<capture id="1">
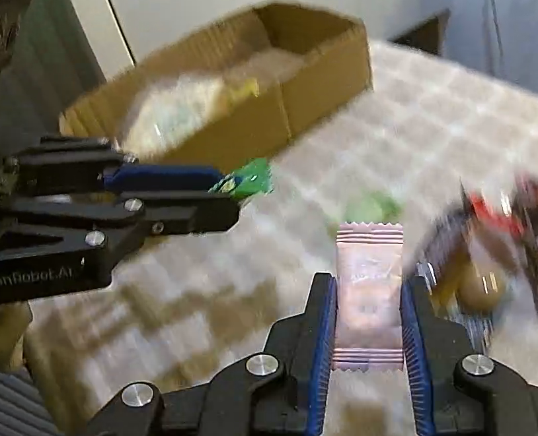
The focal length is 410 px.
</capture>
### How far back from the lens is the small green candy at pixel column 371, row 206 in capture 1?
26.7 cm

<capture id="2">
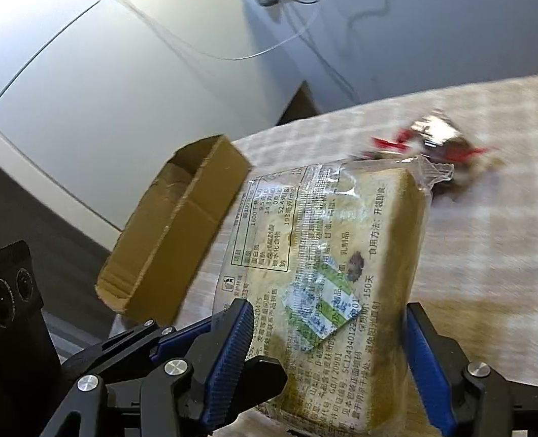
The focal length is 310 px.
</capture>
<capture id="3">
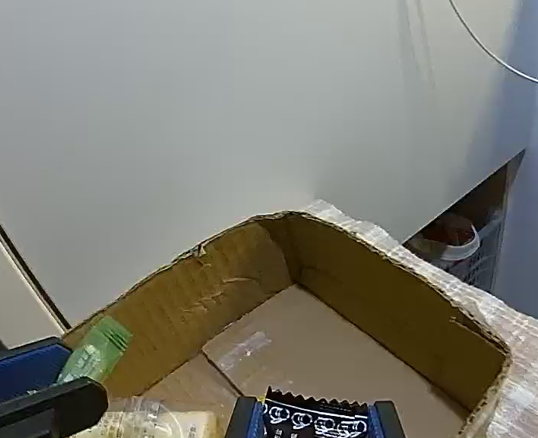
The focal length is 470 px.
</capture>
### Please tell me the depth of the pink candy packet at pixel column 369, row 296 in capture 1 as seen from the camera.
12.5 cm

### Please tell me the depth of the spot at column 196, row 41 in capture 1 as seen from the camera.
40.7 cm

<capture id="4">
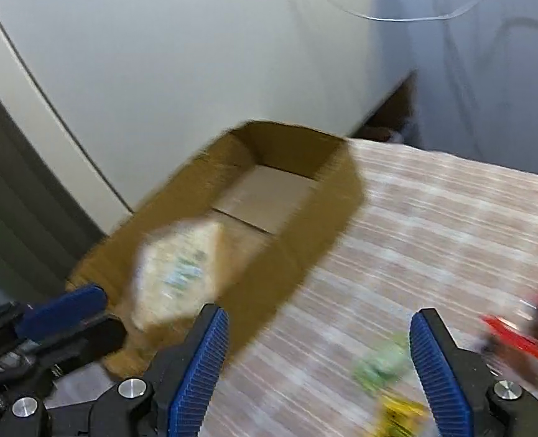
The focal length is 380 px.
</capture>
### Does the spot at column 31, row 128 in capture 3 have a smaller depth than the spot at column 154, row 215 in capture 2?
yes

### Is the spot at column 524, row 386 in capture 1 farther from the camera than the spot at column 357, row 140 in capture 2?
no

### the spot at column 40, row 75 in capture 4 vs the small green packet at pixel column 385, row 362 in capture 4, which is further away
the spot at column 40, row 75 in capture 4

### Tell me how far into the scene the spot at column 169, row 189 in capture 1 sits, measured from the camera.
20.2 cm

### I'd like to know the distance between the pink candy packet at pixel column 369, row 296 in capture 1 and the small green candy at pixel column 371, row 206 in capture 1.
15.0 cm

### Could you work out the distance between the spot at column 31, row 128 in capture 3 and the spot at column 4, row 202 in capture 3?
4.5 cm

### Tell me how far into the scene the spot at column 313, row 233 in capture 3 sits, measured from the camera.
27.2 cm

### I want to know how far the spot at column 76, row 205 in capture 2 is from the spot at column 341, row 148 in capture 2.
42.9 cm

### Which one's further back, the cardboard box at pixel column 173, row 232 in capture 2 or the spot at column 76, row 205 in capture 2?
the spot at column 76, row 205 in capture 2

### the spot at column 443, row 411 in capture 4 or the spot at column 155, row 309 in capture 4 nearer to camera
the spot at column 443, row 411 in capture 4

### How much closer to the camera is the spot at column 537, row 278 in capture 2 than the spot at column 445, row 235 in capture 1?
6.4 cm

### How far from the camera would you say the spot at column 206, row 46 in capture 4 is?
44.2 cm

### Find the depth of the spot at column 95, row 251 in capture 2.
59.5 cm

